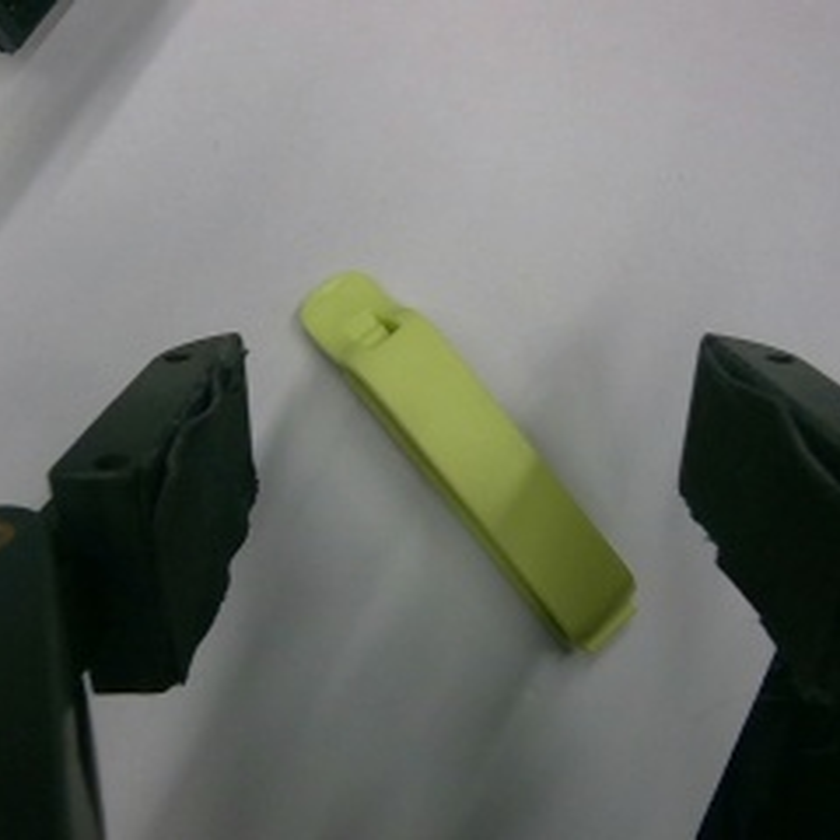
Ignore everything else; how wide is the yellow clip?
Answer: I'd estimate 14 mm.
The yellow clip length?
Answer: around 66 mm
Estimate the camera's range to the yellow clip.
Answer: I'd say 107 mm.
